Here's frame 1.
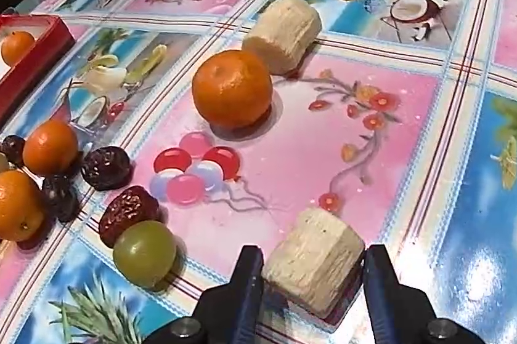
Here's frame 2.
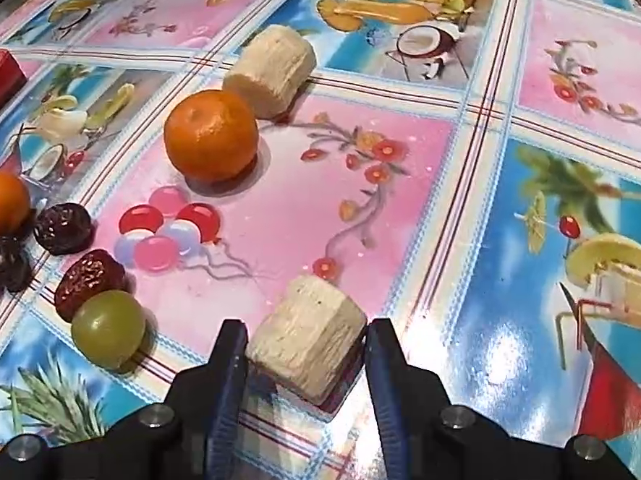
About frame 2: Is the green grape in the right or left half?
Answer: left
